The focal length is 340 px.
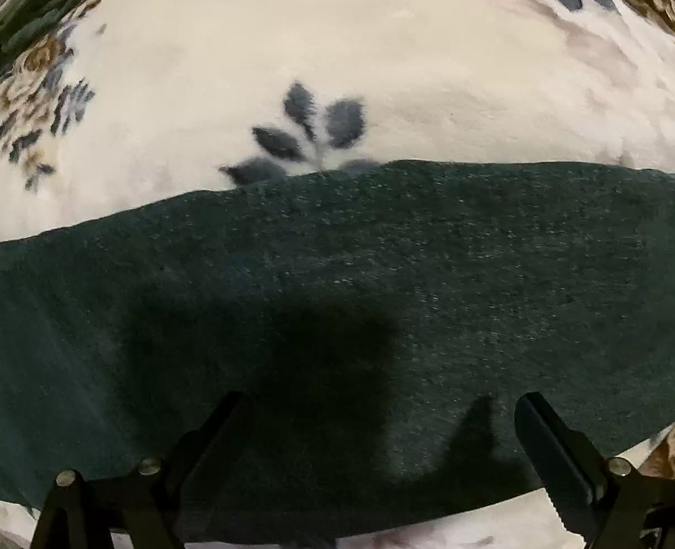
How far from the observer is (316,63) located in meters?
0.168

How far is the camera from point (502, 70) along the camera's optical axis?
0.157 m

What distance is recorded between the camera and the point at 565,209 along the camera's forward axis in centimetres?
13.4

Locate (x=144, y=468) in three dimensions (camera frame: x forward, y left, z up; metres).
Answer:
(0.069, 0.053, -0.049)

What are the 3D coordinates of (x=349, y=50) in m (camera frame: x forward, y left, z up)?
(0.167, -0.003, 0.130)

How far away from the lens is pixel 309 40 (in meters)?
0.170

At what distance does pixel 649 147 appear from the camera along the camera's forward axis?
5.65 inches

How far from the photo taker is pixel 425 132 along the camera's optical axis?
161mm

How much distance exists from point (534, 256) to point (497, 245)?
0.019m

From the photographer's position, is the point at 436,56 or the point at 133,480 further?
the point at 436,56

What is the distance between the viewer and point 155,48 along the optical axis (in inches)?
6.79

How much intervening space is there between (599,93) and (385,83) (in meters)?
0.143

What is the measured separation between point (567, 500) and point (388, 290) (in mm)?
102

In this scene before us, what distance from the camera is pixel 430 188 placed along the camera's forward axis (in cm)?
13.9

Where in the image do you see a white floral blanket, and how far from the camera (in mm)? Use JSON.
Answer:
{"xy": [380, 42], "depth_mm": 166}

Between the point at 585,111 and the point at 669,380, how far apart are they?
0.174 metres

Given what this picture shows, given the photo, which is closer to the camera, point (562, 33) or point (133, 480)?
point (133, 480)
